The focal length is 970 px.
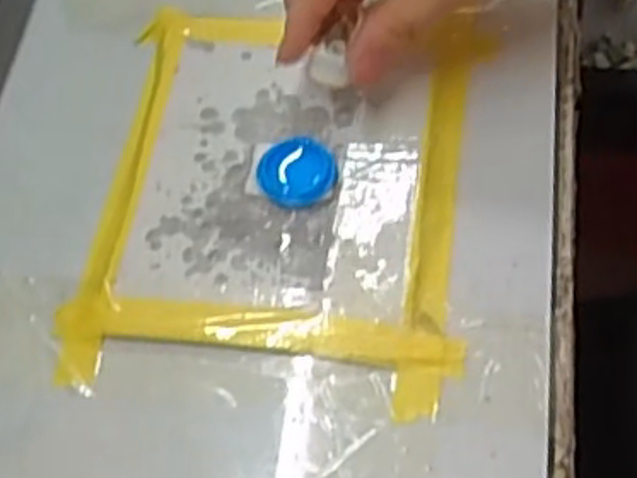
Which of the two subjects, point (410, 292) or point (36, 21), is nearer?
point (410, 292)

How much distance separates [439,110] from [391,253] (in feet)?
0.202

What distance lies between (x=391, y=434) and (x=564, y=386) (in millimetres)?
61

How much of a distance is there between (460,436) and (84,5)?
0.256 meters

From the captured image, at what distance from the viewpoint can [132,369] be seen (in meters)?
0.345

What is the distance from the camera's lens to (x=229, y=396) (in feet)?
1.107

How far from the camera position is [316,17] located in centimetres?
36.1

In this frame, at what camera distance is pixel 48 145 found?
39.7 cm

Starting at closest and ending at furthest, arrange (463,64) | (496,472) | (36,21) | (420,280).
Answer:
(496,472)
(420,280)
(463,64)
(36,21)

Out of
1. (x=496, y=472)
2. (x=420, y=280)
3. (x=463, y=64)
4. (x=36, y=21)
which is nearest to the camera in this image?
(x=496, y=472)

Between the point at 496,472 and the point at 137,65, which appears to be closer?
the point at 496,472

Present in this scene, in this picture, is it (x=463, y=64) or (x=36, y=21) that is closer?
(x=463, y=64)

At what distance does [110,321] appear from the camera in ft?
1.161

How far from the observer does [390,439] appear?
324 millimetres

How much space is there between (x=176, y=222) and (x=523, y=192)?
13.1 centimetres

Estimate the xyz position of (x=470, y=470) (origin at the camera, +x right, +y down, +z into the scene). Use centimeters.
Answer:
(4.8, 7.3, 31.6)

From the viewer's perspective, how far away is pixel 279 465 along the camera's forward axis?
0.324 metres

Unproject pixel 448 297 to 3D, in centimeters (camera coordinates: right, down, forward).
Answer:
(4.5, 2.0, 34.4)

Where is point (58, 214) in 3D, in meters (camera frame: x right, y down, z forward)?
(-0.102, -0.010, 0.381)

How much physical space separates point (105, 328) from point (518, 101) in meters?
0.182

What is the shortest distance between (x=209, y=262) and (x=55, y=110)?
0.105 metres

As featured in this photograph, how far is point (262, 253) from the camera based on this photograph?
36.0 cm

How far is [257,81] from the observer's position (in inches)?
15.76
